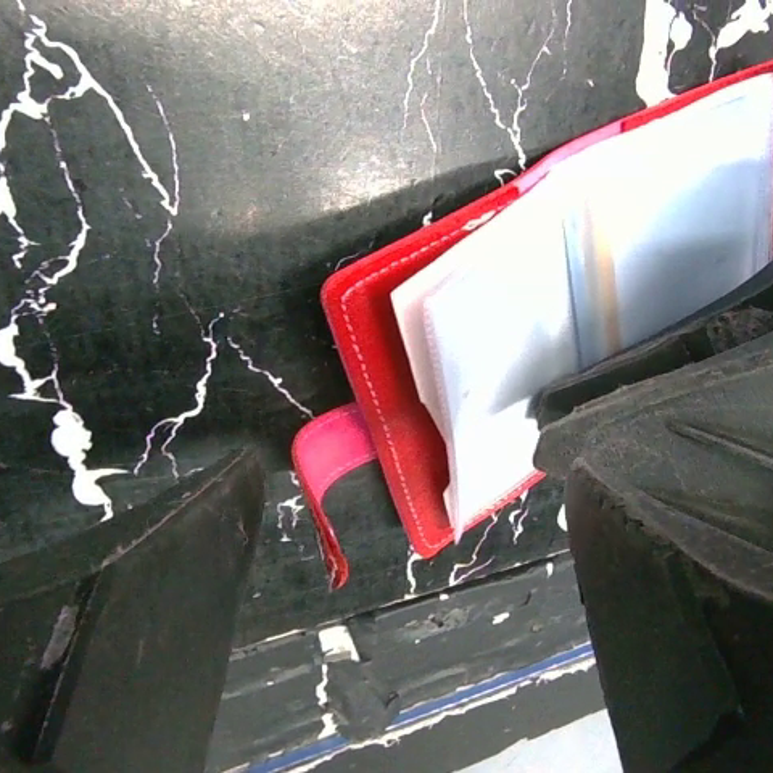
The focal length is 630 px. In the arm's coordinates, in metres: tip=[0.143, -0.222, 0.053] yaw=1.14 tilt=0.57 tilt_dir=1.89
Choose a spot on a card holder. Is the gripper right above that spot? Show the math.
Card holder: pixel (388, 411)
Going straight down, the gripper lands at: (368, 416)
Offset right in the image ≈ 0.006 m
Offset up in the image ≈ 0.001 m
Image right, in the arm's axes = (cos(yaw), sin(yaw)) = (cos(1.14), sin(1.14)) = (0.418, 0.909)
Image up, in the arm's axes = (-sin(yaw), cos(yaw)) = (-0.909, 0.418)
Move = offset right * image right + offset up * image up = 0.006 * (0.418, 0.909) + 0.001 * (-0.909, 0.418) = (0.002, 0.006) m
Target = tip + move = (0.143, -0.222) + (0.002, 0.006) = (0.145, -0.216) m
Length of the move = sqrt(0.002^2 + 0.006^2) = 0.006 m
Lined up (within 0.02 m)? 0.006 < 0.02, so yes
